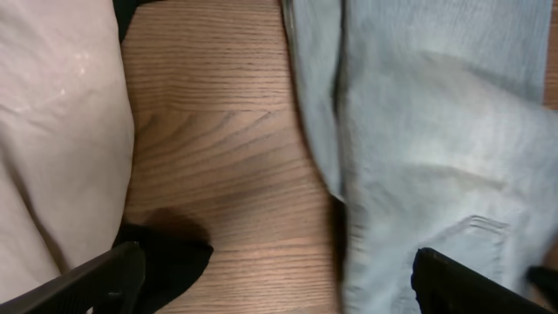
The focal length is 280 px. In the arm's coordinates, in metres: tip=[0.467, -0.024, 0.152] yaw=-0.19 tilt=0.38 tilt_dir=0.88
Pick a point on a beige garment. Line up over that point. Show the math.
Beige garment: pixel (66, 123)
Going straight down, the gripper lands at: (244, 173)
Offset right in the picture ≈ -0.123 m
Offset up in the picture ≈ 0.042 m
Picture right, in the arm's axes = (cos(yaw), sin(yaw)) = (cos(-0.19), sin(-0.19)) = (0.982, -0.189)
Picture up, in the arm's axes = (-sin(yaw), cos(yaw)) = (0.189, 0.982)
Move = offset right × picture right + offset up × picture up = -0.123 × (0.982, -0.189) + 0.042 × (0.189, 0.982) = (-0.113, 0.064) m
New position = tip + move = (0.467, -0.024) + (-0.113, 0.064) = (0.354, 0.040) m
Length of the move = √((-0.113)² + 0.064²) = 0.130 m
Lined up to begin with (within 0.02 m)? 0.130 ≥ 0.02, so no
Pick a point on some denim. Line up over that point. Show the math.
Denim: pixel (431, 127)
Going straight down, the gripper lands at: (244, 173)
Offset right in the picture ≈ 0.177 m
Offset up in the picture ≈ 0.042 m
Picture right, in the arm's axes = (cos(yaw), sin(yaw)) = (cos(-0.19), sin(-0.19)) = (0.982, -0.189)
Picture up, in the arm's axes = (-sin(yaw), cos(yaw)) = (0.189, 0.982)
Move = offset right × picture right + offset up × picture up = 0.177 × (0.982, -0.189) + 0.042 × (0.189, 0.982) = (0.182, 0.008) m
New position = tip + move = (0.467, -0.024) + (0.182, 0.008) = (0.649, -0.016) m
Length of the move = √(0.182² + 0.008²) = 0.182 m
Lined up to begin with (within 0.02 m)? 0.182 ≥ 0.02, so no
